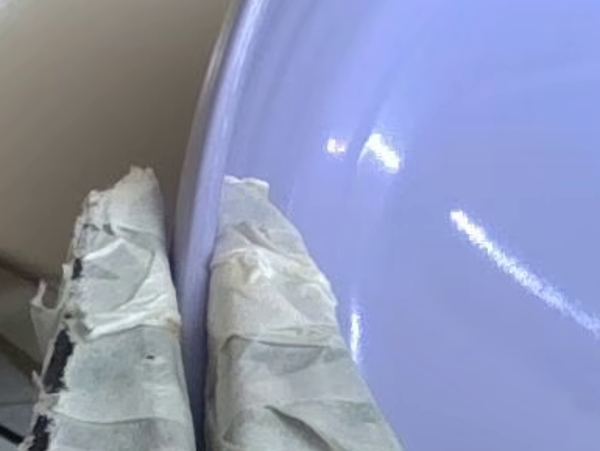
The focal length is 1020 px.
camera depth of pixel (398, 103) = 0.165 m
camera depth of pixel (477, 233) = 0.177 m
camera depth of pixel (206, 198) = 0.121 m
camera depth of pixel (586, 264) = 0.187 m
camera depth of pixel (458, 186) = 0.174 m
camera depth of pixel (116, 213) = 0.123 m
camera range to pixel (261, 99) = 0.146 m
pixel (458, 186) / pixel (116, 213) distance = 0.070 m
